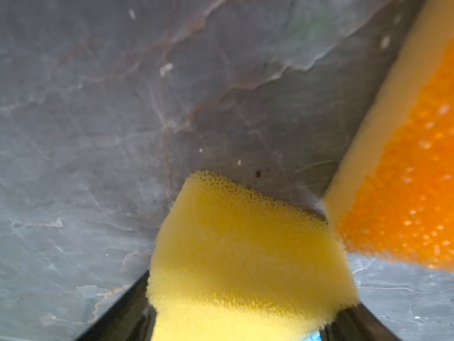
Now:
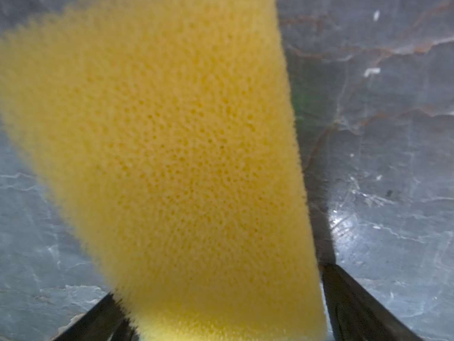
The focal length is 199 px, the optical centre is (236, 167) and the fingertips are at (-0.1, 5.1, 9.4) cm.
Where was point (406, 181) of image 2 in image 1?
[268, 158]
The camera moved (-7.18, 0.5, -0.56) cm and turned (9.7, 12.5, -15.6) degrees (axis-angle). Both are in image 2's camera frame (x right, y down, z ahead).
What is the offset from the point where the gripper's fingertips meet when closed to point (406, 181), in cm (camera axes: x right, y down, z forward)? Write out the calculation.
Match in image 1: (268, 158)
Lens distortion: small
With the camera's turn undone = (268, 158) rotated by (-9.7, -12.5, 15.6) degrees = (221, 195)
Shift in x = 221 - 406 = -185 px
Pixels from centre = 221 - 236 = -15 px
Depth = (focal length × move right - pixels from centre × move ahead) / shift = (199 × (-7.18) - (-15) × (-0.56)) / (-185) = (-1428.82 - 8.4) / (-185) = -1437.22 / (-185) = 7.8 cm
Right of the camera = (x - centre x) × depth / focal length = (406 - 236) × 7.8 / 199 = 6.7 cm
Down from the camera = (y - centre y) × depth / focal length = (181 - 167) × 7.8 / 199 = 0.5 cm
From the fingertips = (right, down, depth) - fingertips = (6.7, 0.5, 7.8) - (-0.1, 5.1, 9.4) = (6.8, -4.6, -1.6) cm
Between the fingers? no
